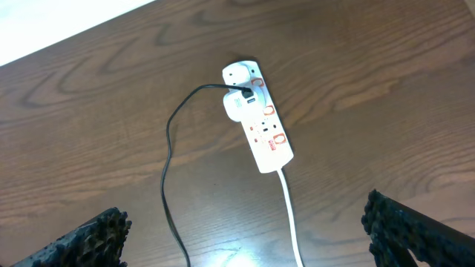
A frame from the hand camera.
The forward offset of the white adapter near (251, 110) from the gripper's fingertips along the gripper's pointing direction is 30.8cm.
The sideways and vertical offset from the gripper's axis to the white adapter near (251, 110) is 2.4cm to the right and 6.2cm down.
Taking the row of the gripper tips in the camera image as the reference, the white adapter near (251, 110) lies above it.
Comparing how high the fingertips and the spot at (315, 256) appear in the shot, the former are higher.
